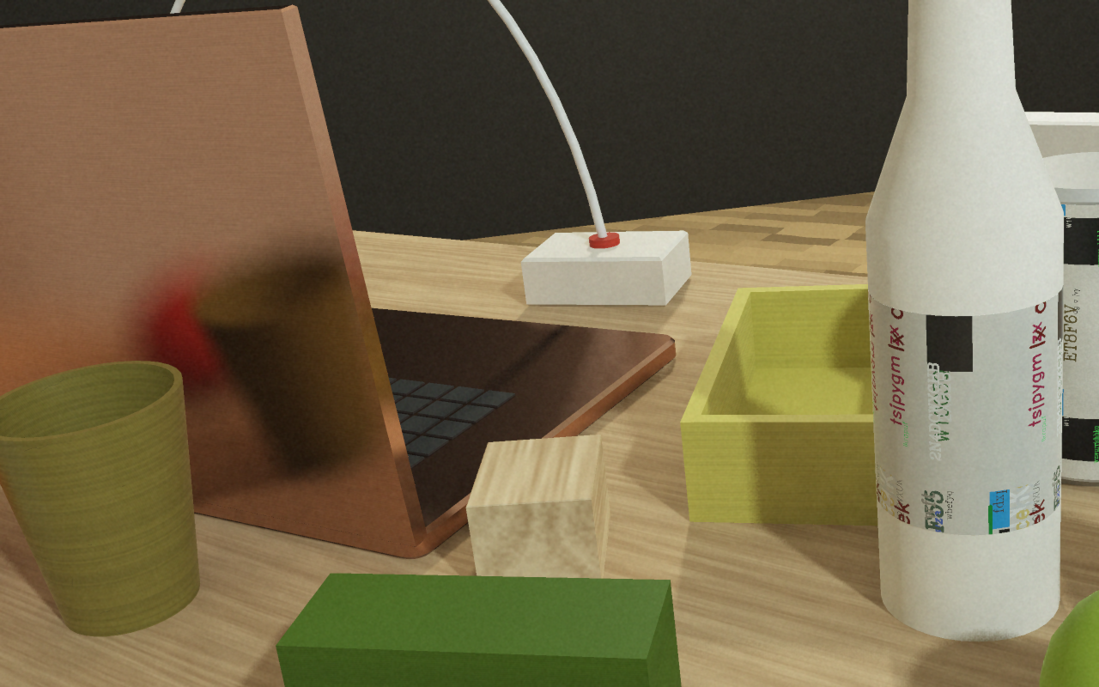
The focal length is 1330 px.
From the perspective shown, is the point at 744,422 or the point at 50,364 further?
the point at 50,364

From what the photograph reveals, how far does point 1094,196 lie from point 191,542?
369 mm

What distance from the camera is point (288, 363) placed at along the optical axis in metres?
0.523

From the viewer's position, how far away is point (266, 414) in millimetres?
544

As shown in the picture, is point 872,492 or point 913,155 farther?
point 872,492

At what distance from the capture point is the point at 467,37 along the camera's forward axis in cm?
337.5

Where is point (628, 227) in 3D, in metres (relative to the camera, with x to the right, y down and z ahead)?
(0.206, -0.302, 3.471)

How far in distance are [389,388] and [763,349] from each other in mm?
238

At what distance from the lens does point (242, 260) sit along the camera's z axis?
20.08 inches

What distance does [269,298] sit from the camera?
1.678 ft

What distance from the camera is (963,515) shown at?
1.394 feet

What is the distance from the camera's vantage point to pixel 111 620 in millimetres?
509

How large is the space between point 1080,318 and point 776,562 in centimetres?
14.8

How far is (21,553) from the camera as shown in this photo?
0.590m

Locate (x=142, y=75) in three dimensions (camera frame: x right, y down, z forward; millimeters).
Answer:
(-152, -100, 493)

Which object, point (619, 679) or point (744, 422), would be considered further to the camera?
point (744, 422)

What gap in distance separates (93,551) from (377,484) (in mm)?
109
